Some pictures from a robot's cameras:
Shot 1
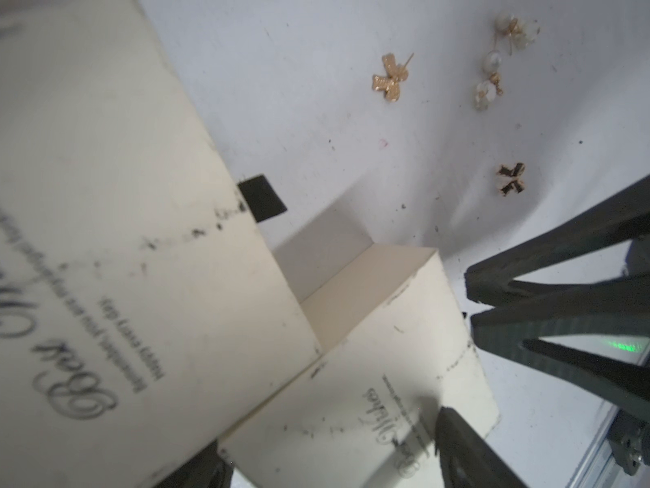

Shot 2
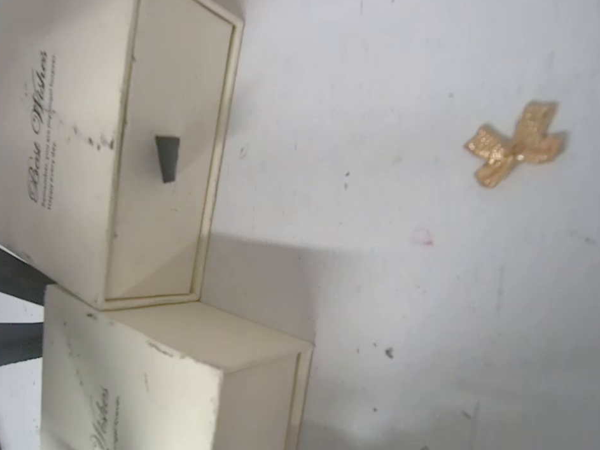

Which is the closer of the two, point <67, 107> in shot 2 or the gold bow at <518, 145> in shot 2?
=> gold bow at <518, 145> in shot 2
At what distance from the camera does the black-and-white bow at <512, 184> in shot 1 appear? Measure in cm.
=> 15.7
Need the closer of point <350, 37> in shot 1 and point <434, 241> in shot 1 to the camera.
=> point <350, 37> in shot 1
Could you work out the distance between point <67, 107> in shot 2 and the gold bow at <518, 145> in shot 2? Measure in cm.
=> 10.9
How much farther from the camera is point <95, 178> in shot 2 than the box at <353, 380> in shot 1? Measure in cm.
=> 3.3
